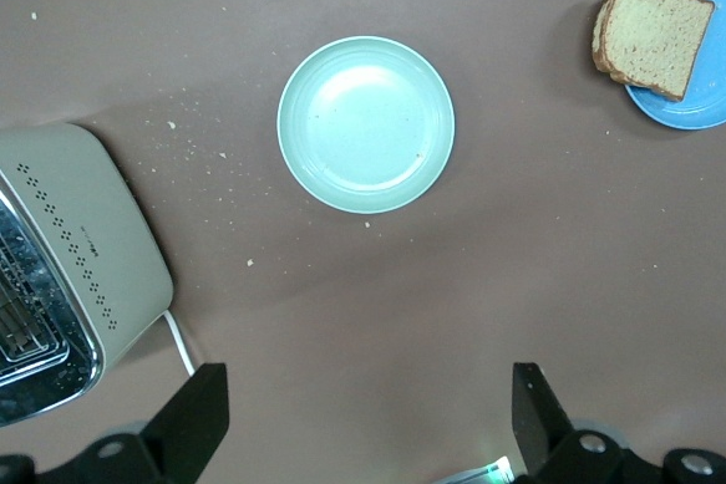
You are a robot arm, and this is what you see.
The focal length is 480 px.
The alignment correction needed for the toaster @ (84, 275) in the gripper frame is 27.3 centimetres to the left and 3.6 centimetres down.
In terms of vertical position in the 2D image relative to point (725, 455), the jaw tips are further up.
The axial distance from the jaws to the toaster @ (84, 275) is 25.7 centimetres.
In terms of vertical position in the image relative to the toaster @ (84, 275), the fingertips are further down.
